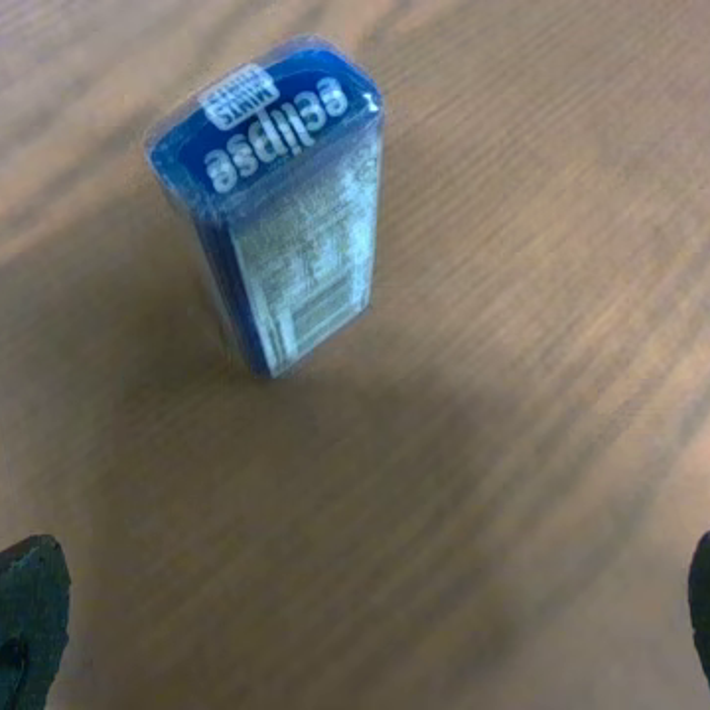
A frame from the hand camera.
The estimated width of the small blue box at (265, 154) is 0.037 meters.
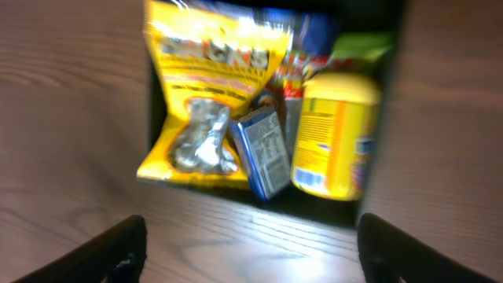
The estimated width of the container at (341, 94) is 0.055 meters.
